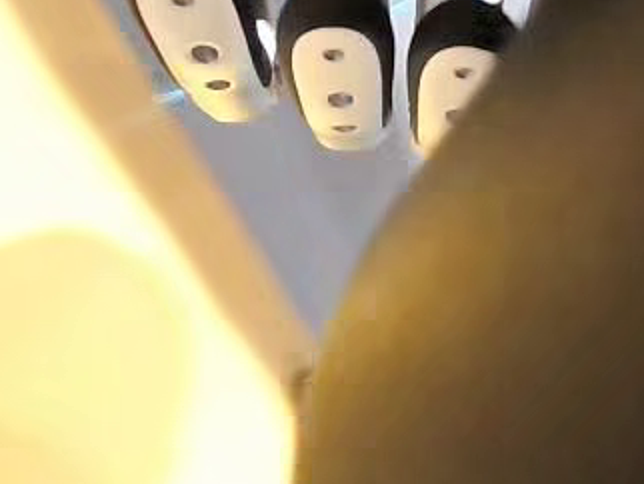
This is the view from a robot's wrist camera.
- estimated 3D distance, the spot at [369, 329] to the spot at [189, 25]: 2.3 inches
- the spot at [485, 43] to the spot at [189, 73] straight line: 2.0 inches
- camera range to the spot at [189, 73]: 4.1 inches
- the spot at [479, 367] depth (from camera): 1.9 inches
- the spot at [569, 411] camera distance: 1.7 inches
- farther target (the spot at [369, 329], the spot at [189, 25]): The spot at [189, 25]
